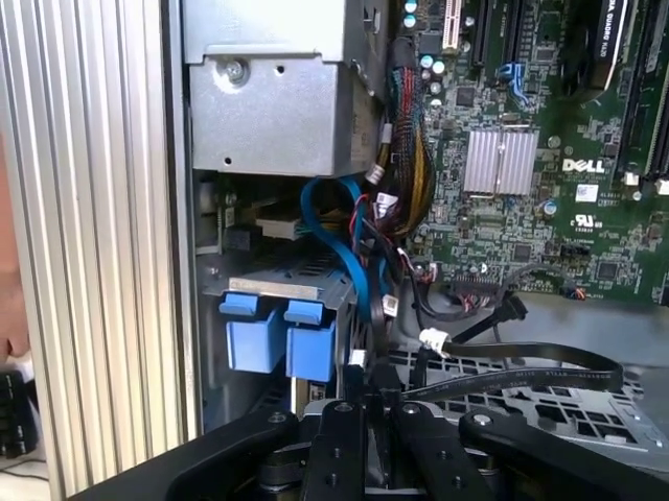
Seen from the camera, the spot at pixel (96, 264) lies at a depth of 39.8 cm.
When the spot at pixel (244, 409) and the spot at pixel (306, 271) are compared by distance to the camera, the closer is the spot at pixel (306, 271).
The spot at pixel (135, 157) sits 36.5 cm from the camera.
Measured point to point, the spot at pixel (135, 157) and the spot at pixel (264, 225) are 19.8 cm apart.
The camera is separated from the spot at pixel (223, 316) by 22.6 cm.
